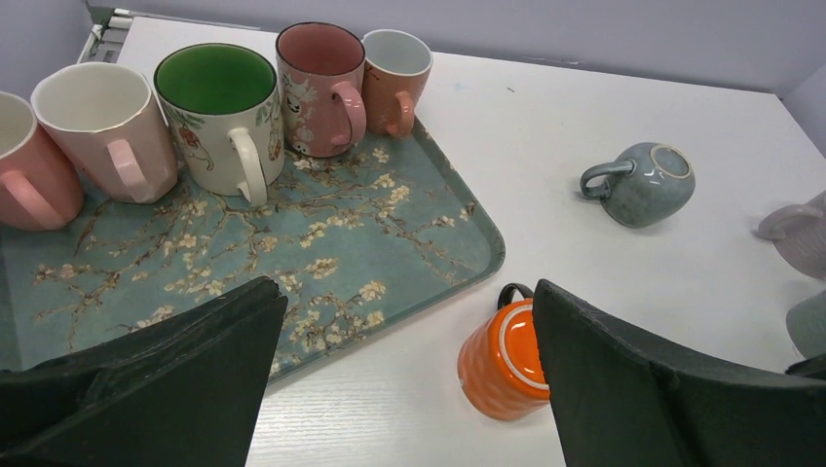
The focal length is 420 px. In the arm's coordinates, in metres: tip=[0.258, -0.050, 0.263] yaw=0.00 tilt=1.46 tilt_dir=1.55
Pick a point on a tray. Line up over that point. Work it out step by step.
Tray: pixel (374, 237)
Spot straight below the gripper: (354, 415)
Offset right in the picture ~ 0.004 m
Offset up in the picture ~ 0.175 m
Picture right, in the arm's axes = (cos(yaw), sin(yaw)) = (cos(0.00), sin(0.00)) = (1.000, 0.000)
Picture up, in the arm's axes = (-sin(yaw), cos(yaw)) = (0.000, 1.000)
Move = offset right * picture right + offset up * picture up = 0.004 * (1.000, 0.000) + 0.175 * (0.000, 1.000) = (0.004, 0.175) m
Target = tip + move = (0.258, -0.050) + (0.004, 0.175) = (0.262, 0.125) m
Length of the move = sqrt(0.004**2 + 0.175**2) = 0.175 m
Lined up before the move (within 0.02 m)? 0.175 >= 0.02, so no
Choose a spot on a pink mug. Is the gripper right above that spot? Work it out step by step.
Pink mug: pixel (41, 192)
Spot straight below the gripper: (354, 415)
Offset right in the picture ~ -0.274 m
Offset up in the picture ~ 0.146 m
Picture right, in the arm's axes = (cos(yaw), sin(yaw)) = (cos(0.00), sin(0.00)) = (1.000, 0.000)
Picture up, in the arm's axes = (-sin(yaw), cos(yaw)) = (0.000, 1.000)
Move = offset right * picture right + offset up * picture up = -0.274 * (1.000, 0.000) + 0.146 * (0.000, 1.000) = (-0.274, 0.146) m
Target = tip + move = (0.258, -0.050) + (-0.274, 0.146) = (-0.016, 0.096) m
Length of the move = sqrt((-0.274)**2 + 0.146**2) = 0.310 m
Lined up (within 0.02 m)? 0.310 >= 0.02, so no
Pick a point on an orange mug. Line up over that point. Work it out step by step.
Orange mug: pixel (506, 389)
Spot straight below the gripper: (354, 415)
Offset right in the picture ~ 0.112 m
Offset up in the picture ~ 0.013 m
Picture right, in the arm's axes = (cos(yaw), sin(yaw)) = (cos(0.00), sin(0.00)) = (1.000, 0.000)
Picture up, in the arm's axes = (-sin(yaw), cos(yaw)) = (0.000, 1.000)
Move = offset right * picture right + offset up * picture up = 0.112 * (1.000, 0.000) + 0.013 * (0.000, 1.000) = (0.112, 0.013) m
Target = tip + move = (0.258, -0.050) + (0.112, 0.013) = (0.370, -0.037) m
Length of the move = sqrt(0.112**2 + 0.013**2) = 0.113 m
Lined up before the move (within 0.02 m)? 0.113 >= 0.02, so no
